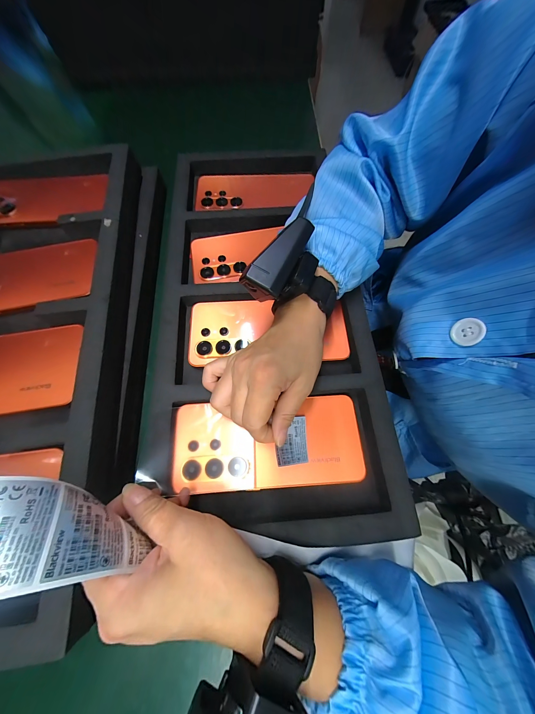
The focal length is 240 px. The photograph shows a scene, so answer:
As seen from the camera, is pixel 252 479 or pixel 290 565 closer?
pixel 290 565

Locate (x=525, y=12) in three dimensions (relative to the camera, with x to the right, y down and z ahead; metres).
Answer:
(0.140, -0.187, 0.128)

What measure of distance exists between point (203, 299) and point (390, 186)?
8.59 inches

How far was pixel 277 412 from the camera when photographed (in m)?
0.195

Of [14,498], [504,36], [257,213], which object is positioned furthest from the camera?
[257,213]

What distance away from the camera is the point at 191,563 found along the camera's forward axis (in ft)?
0.422

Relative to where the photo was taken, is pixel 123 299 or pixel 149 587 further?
pixel 123 299

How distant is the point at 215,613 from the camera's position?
0.121m

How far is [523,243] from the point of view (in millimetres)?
159

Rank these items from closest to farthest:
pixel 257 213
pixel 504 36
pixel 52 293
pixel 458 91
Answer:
1. pixel 504 36
2. pixel 458 91
3. pixel 52 293
4. pixel 257 213

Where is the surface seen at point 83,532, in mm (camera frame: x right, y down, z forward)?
(-92, 87, 117)

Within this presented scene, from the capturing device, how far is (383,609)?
137mm

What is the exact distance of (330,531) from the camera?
0.183 meters

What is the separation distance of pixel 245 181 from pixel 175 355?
0.288 m

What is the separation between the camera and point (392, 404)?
337mm

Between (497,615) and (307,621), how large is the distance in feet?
0.482

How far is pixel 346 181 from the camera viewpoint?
0.720 ft

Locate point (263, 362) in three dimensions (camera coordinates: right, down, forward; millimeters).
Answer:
(-3, 4, 176)

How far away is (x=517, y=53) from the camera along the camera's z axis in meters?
0.132

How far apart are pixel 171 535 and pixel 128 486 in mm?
52

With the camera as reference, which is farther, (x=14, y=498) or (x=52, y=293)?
(x=52, y=293)

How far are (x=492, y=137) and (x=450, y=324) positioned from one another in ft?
0.393

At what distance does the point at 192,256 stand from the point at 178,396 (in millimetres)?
180
